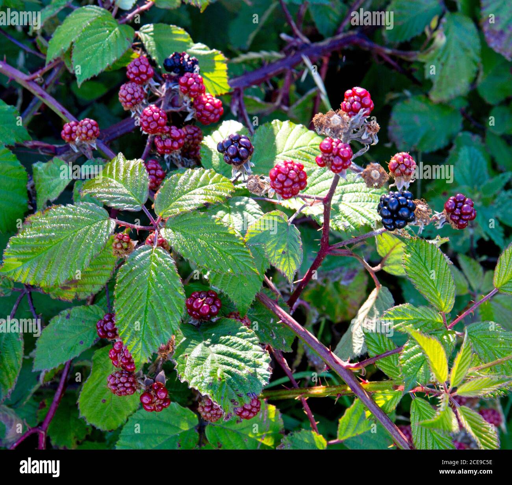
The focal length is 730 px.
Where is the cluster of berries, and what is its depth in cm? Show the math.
Position in the image: (80, 132)
Endpoints: (60, 135), (99, 130)
Size in the image = sqrt((99 - 60)^2 + (135 - 130)^2) = 39 px
Real size: about 2.2 cm
Distance = focal length * real size / size in the image = 730 * 2.2 / 39 = 41.2 cm
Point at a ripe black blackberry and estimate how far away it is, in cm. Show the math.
Position in the image: (397, 210)
Endpoints: (386, 228), (408, 190)
Size in the image = sqrt((408 - 386)^2 + (228 - 190)^2) = 44 px
Real size: about 2.1 cm
Distance = focal length * real size / size in the image = 730 * 2.1 / 44 = 34.8 cm
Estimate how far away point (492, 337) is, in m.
0.372
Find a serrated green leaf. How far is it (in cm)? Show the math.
Position in the image: (147, 301)
Endpoints: (142, 361), (151, 247)
Size in the image = sqrt((151 - 142)^2 + (361 - 247)^2) = 114 px
Real size: about 5.7 cm
Distance = focal length * real size / size in the image = 730 * 5.7 / 114 = 36.5 cm
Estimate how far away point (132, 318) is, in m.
0.359
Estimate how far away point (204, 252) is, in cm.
36.6
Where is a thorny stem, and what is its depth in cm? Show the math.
Position in the image: (337, 367)
Endpoints: (264, 294), (409, 447)
Size in the image = sqrt((409 - 264)^2 + (447 - 294)^2) = 211 px
Real size: about 11.0 cm
Distance = focal length * real size / size in the image = 730 * 11.0 / 211 = 38.1 cm
